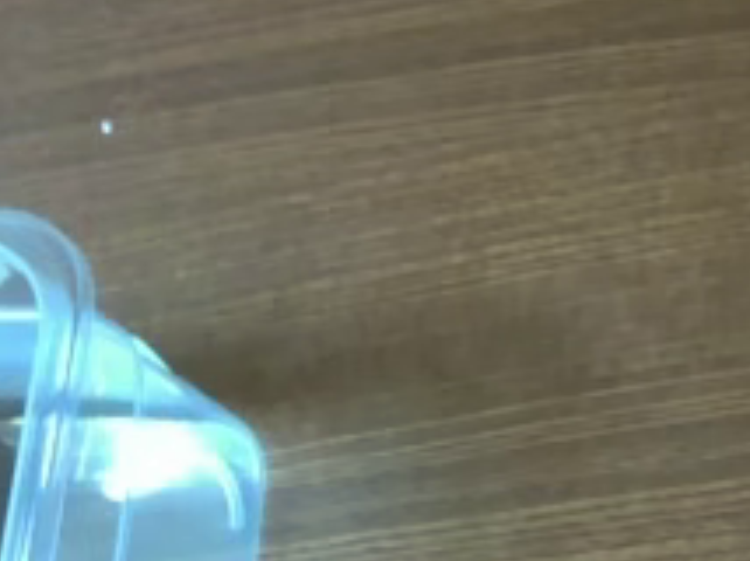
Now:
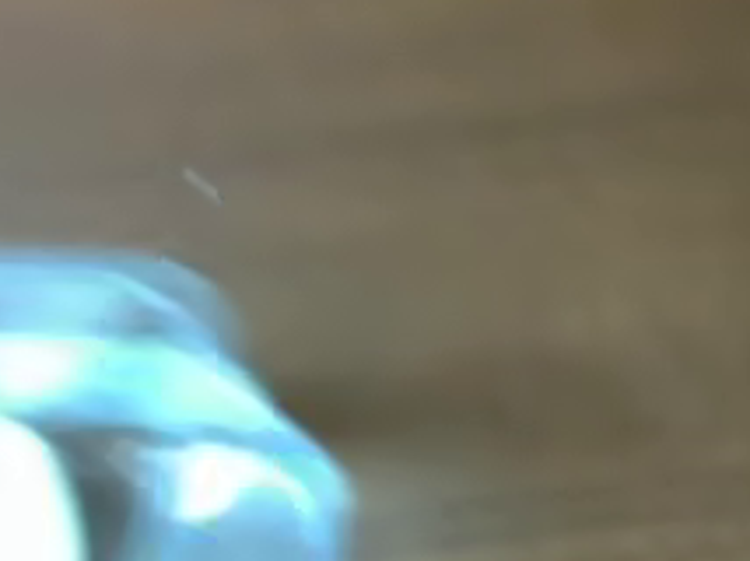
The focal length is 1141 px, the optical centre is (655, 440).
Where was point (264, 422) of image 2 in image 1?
[172, 394]
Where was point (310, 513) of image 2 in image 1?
[228, 489]
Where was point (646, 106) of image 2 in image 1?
[588, 20]
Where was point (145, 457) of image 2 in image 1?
[42, 431]
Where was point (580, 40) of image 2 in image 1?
out of view
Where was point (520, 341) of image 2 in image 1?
[452, 289]
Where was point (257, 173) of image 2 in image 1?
[157, 106]
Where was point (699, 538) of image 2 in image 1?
[653, 505]
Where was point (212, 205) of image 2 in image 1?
[108, 142]
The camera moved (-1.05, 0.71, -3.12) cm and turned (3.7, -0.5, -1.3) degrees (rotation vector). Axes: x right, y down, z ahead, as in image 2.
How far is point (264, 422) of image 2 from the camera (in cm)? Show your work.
Same point in image 1: (172, 394)
Lens distortion: small
Without the rotation = (172, 394) rotated by (-3.7, 0.5, 1.3) degrees = (184, 457)
Shift in x = 184 - 264 = -80 px
Pixels from centre = 184 - 655 = -471 px
Depth = (focal length × move right - pixels from centre × move ahead) / shift = (1141 × (-1.05) - (-471) × (-3.12)) / (-80) = (-1198.05 - 1469.52) / (-80) = -2667.57 / (-80) = 33.3 cm
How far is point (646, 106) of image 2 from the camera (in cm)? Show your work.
Same point in image 1: (588, 20)
Lens distortion: small
Without the rotation = (588, 20) rotated by (-3.7, 0.5, 1.3) degrees = (608, 101)
Shift in x = 608 - 646 = -38 px
Pixels from centre = 608 - 655 = -47 px
Depth = (focal length × move right - pixels from centre × move ahead) / shift = (1141 × (-1.05) - (-47) × (-3.12)) / (-38) = (-1198.05 - 146.64) / (-38) = -1344.69 / (-38) = 35.4 cm
